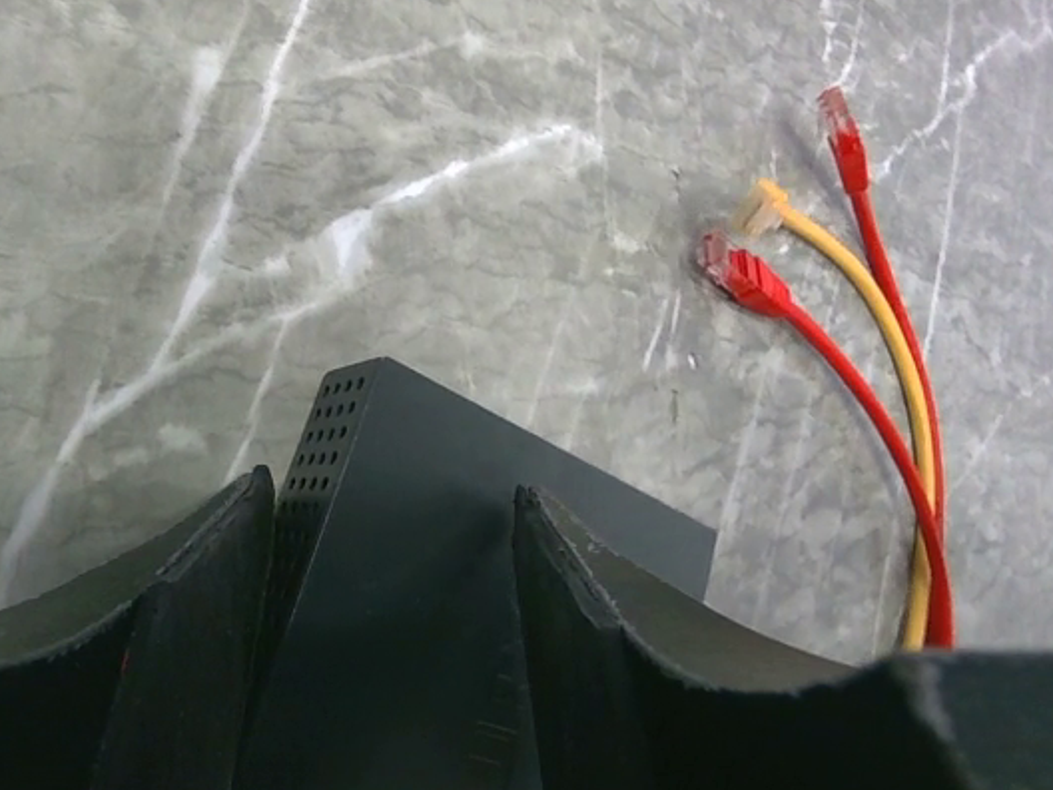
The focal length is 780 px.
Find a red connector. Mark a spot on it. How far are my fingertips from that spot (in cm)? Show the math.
Where the fingertips would meet: at (394, 499), depth ~ 14.9 cm
Red connector: at (842, 132), depth ~ 29.7 cm
Forward = object depth - fingertip depth = 29.7 - 14.9 = 14.8 cm
Right of the fingertips ~ 16.6 cm
Down from the fingertips ~ -12.3 cm
Distance = sqrt(forward**2 + right**2 + down**2) = sqrt(14.8**2 + 16.6**2 + (-12.3)**2) = 25.4 cm
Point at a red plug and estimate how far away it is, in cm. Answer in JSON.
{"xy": [732, 270], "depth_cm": 25.2}
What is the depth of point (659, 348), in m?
0.229
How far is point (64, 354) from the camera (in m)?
0.135
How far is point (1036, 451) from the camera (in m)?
0.404
